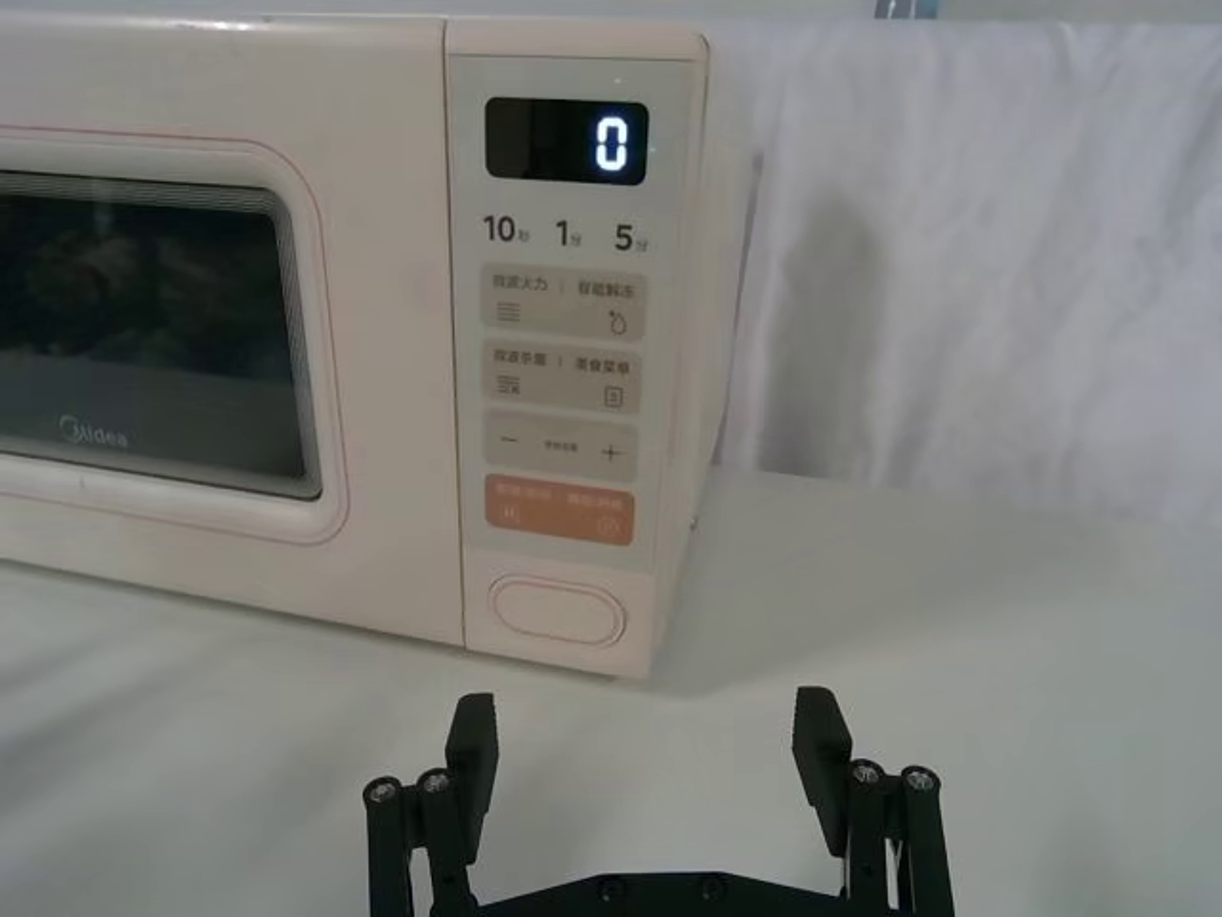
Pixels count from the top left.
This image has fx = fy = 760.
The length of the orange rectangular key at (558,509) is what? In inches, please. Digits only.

2

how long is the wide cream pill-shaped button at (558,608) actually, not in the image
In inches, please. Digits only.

2

